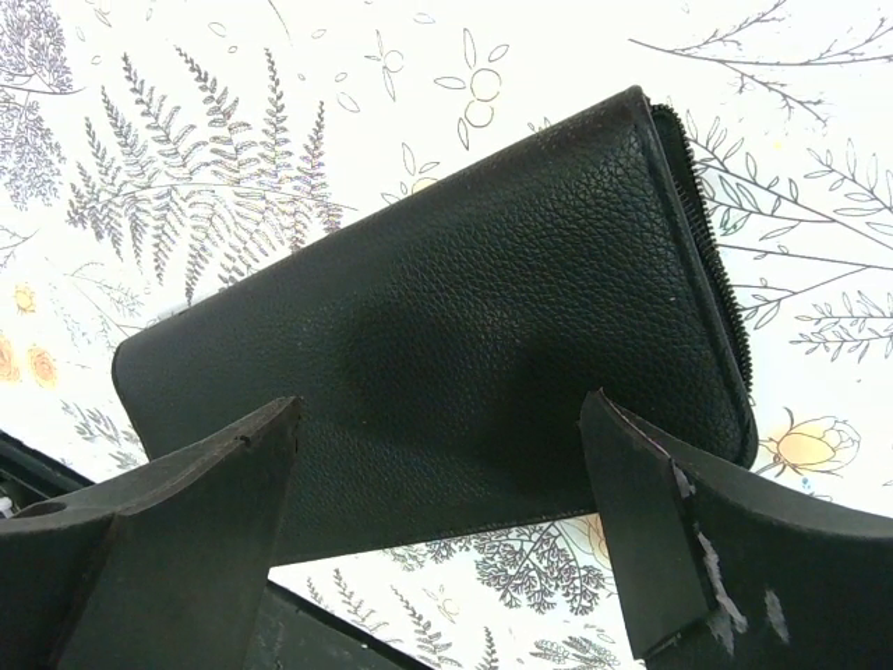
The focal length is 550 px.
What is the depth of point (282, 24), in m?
0.18
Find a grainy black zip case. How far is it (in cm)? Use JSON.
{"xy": [441, 334], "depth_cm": 15.6}
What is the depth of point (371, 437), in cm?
17.4
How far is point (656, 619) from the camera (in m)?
0.10
